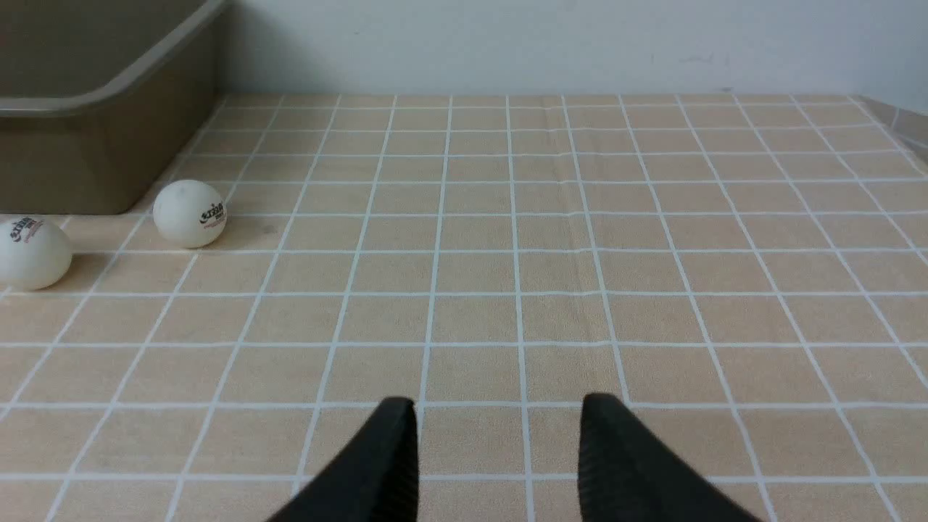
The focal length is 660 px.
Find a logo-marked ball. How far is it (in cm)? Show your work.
Position in the image: (188, 211)
Edge pixels: (189, 180), (189, 247)
Span in pixels = 247 - 180 = 67 px
Real span ≈ 3.9 cm
Distance from the camera = focal length * real span / span in pixels = 660 * 3.9 / 67 = 38.4 cm
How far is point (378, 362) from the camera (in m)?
0.319
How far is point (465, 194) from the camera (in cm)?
44.1
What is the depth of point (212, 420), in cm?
29.1
